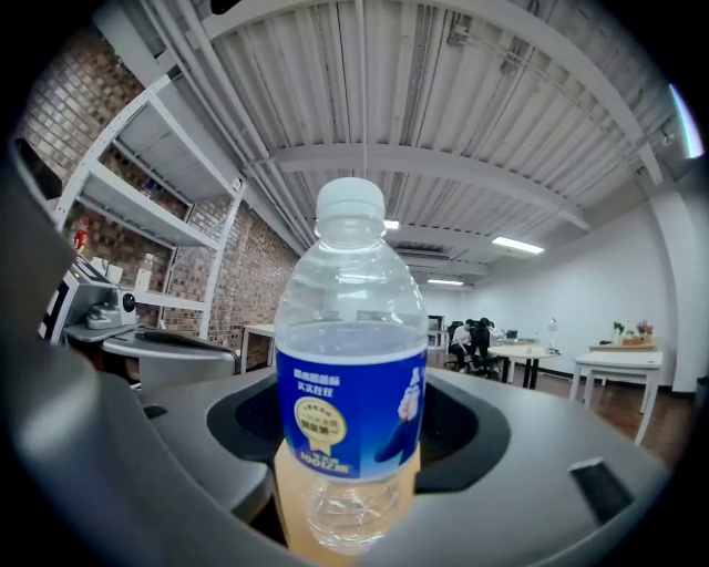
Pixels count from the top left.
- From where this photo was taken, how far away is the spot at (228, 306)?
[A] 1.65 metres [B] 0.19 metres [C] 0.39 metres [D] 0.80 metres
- A
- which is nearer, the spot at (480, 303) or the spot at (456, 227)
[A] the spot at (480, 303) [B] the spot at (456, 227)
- B
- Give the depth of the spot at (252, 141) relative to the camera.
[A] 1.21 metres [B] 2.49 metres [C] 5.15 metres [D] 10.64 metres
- A
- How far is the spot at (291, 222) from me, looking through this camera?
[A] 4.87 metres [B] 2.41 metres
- B
